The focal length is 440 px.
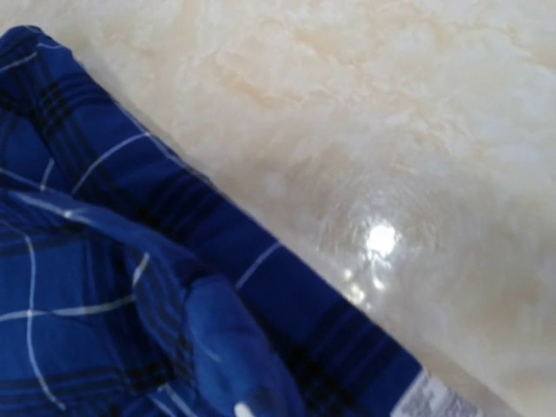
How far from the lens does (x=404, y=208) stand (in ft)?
0.754

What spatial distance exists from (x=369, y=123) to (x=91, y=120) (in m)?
0.177

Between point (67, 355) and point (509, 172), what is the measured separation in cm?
25.0

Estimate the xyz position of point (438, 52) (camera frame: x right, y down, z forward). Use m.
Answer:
(0.098, -0.093, 0.247)

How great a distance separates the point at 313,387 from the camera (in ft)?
0.666

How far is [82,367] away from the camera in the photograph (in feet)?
0.692

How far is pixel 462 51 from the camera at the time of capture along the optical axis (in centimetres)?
24.2

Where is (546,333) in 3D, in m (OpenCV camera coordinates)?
(0.133, 0.061, 0.191)

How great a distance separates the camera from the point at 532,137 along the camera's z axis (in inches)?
8.55

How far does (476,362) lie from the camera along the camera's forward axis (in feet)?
0.651

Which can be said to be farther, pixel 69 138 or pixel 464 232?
pixel 69 138

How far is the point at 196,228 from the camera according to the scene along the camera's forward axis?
24.1cm

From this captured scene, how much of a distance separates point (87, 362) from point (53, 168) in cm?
13.3

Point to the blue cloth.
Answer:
(105,218)

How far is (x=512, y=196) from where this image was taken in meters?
0.213

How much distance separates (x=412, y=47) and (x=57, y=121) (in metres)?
0.234

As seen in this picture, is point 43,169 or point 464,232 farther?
point 43,169
